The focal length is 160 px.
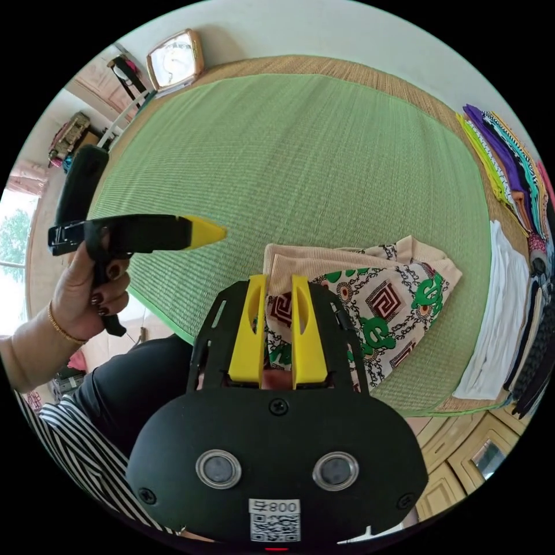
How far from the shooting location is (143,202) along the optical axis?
0.804 ft

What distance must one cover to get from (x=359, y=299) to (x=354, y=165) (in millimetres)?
189

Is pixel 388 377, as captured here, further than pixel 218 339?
Yes

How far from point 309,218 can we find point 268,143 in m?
0.156

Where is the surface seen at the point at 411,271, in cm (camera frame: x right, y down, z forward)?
(14.1, -1.1, 13.8)

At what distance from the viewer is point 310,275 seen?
165mm

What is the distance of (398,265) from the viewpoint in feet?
0.492

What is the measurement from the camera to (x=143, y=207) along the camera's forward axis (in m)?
0.243

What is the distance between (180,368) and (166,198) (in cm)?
28.7

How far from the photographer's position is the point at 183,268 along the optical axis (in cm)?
20.5

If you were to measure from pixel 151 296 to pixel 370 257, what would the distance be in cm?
31.4

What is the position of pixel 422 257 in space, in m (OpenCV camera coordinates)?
(0.180, -0.030, 0.155)

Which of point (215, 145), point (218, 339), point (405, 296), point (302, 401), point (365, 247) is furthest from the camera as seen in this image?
point (215, 145)

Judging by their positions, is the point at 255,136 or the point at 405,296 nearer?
the point at 405,296

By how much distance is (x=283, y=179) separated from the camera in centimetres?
19.8

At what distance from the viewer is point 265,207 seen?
0.649 feet

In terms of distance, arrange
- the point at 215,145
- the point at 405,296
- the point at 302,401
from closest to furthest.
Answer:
the point at 302,401 → the point at 405,296 → the point at 215,145

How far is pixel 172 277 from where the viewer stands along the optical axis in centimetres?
20.7

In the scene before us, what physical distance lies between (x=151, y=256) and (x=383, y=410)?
1.045ft

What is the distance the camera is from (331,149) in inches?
7.49

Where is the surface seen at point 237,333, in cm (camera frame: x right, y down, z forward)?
(-2.0, 2.5, 7.5)

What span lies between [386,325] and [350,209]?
14.5 centimetres
